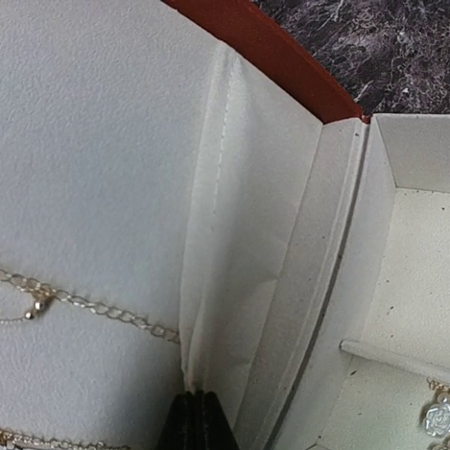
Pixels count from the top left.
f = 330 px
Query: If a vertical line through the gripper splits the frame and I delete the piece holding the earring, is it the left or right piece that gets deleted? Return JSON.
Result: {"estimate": "right"}
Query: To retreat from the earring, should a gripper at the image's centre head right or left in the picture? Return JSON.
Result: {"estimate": "left"}
